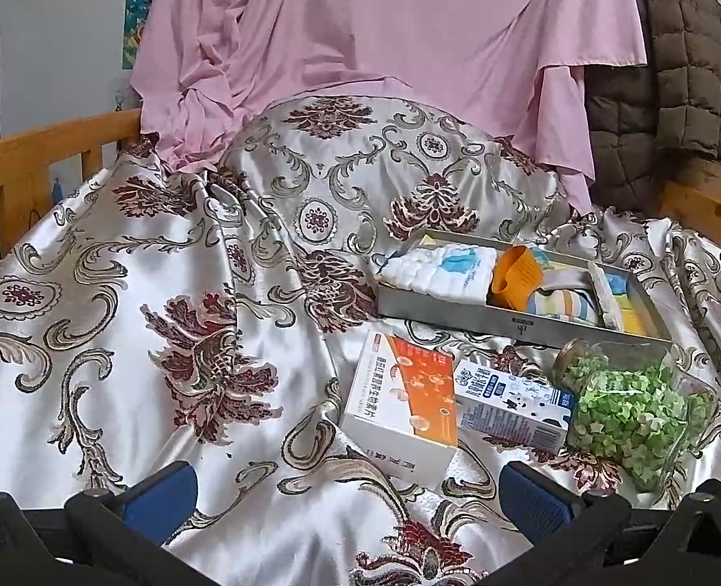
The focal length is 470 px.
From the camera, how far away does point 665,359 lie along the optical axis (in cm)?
44.3

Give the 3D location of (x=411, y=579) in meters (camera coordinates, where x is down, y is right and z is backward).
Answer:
(0.133, 0.025, -0.189)

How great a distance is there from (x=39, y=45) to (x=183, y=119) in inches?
29.42

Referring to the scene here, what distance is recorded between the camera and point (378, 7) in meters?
1.04

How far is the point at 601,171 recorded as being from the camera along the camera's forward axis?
2.930 ft

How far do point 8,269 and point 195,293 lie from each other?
0.581 ft

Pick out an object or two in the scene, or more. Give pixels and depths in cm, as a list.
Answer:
- grey metal tray [468,313]: 50.5 cm
- folded white cloth [443,272]: 51.6 cm
- orange-and-white box [406,404]: 30.8 cm
- striped sock [556,305]: 50.1 cm
- small milk carton [512,407]: 36.3 cm

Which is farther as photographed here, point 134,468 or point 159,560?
point 134,468

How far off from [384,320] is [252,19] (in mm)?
931

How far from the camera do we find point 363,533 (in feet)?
0.66

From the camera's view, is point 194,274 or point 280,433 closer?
point 280,433

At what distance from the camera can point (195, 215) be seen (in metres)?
0.51

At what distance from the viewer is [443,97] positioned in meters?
1.12

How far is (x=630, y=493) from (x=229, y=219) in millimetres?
512

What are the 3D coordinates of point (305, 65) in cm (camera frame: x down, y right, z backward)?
(-58.7, -13.5, -109.9)

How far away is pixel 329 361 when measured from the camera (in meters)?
0.39

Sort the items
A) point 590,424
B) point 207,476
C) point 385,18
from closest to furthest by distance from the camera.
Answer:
point 207,476 < point 590,424 < point 385,18

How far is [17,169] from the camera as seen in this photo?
1.494 feet
